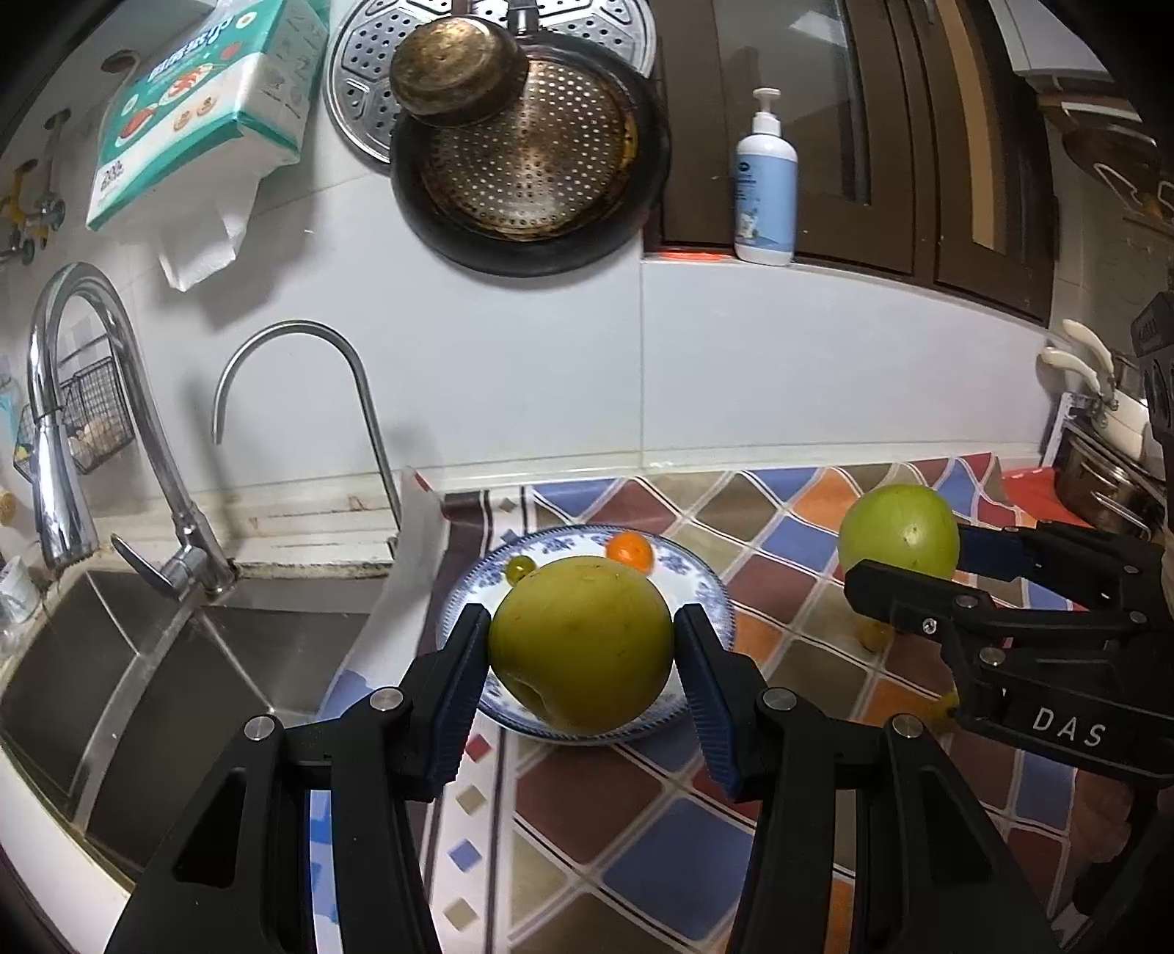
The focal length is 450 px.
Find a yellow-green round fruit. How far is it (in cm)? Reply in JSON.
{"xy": [580, 641], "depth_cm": 9.9}
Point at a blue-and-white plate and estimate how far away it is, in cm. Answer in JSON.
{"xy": [679, 574], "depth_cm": 36.1}
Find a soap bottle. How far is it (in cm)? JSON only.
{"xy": [768, 164], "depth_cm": 29.8}
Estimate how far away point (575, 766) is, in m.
0.233
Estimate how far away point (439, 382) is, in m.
0.395
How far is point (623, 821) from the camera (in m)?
0.200
